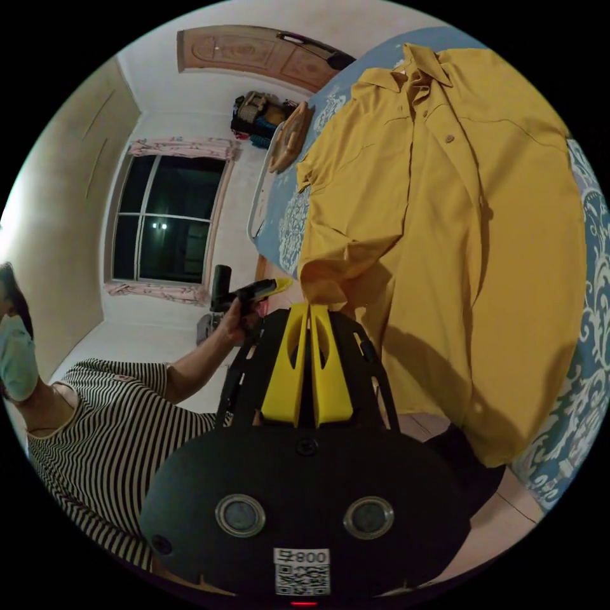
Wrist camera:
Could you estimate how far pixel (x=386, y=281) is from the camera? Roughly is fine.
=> 29 cm
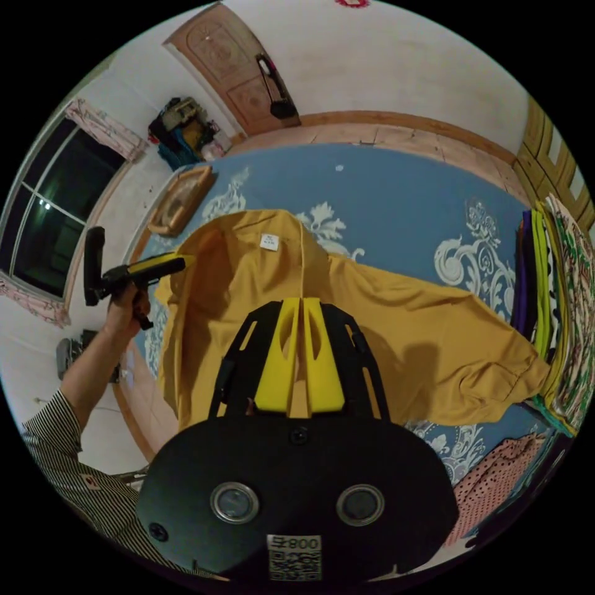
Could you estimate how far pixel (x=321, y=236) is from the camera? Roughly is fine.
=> 44 cm
